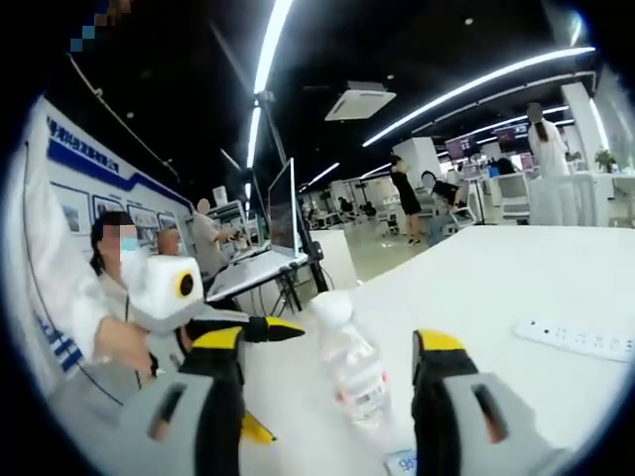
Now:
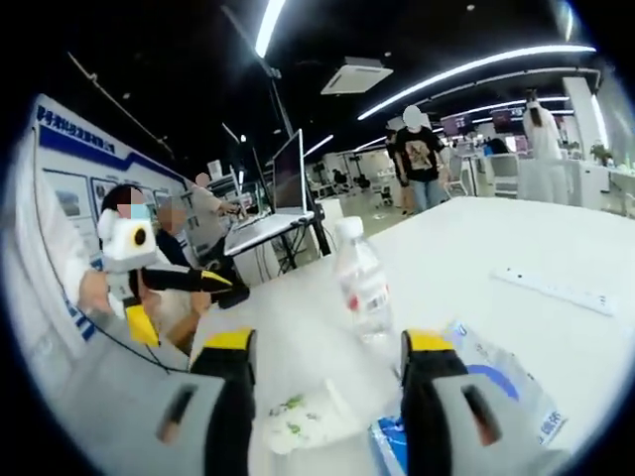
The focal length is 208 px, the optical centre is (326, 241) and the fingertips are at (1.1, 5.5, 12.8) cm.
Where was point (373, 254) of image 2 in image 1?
[363, 338]
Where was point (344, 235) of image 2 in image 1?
[327, 320]
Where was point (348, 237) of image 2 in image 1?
[332, 322]
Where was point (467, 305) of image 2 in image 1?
[487, 364]
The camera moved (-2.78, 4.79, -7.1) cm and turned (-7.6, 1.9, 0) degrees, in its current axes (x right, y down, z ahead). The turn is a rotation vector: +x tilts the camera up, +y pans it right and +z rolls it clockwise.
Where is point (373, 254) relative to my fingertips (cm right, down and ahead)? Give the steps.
Match in image 1: (363, 338)
Lens distortion: too large to triangulate
Depth ≈ 23.9 cm
Right of the camera = (x − centre x) × depth / focal length = (373 − 326) × 23.9 / 208 = 5.4 cm
Down from the camera = (y − centre y) × depth / focal length = (254 − 241) × 23.9 / 208 = 1.5 cm
From the fingertips = (right, down, depth) − fingertips = (5.4, 1.5, 23.9) − (1.1, 5.5, 12.8) = (4.3, -4.0, 11.1) cm
Between the fingers? no
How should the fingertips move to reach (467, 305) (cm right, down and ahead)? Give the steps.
Match in image 1: (487, 364)
Lens distortion: too large to triangulate
Depth ≈ 26.1 cm
Right of the camera ≈ 22.1 cm
Down from the camera ≈ 10.2 cm
From the fingertips = (right, down, depth) − fingertips = (22.1, 10.2, 26.1) − (1.1, 5.5, 12.8) = (21.0, 4.7, 13.3) cm
Between the fingers? no
